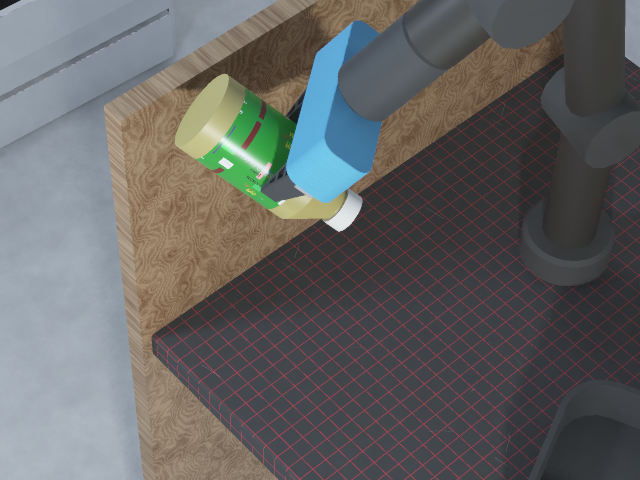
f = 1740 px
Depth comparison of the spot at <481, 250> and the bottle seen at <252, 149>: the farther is the spot at <481, 250>.
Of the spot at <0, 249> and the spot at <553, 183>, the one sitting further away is the spot at <0, 249>.
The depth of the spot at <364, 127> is 1.16 m.
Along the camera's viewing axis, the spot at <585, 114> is 1.36 m out.
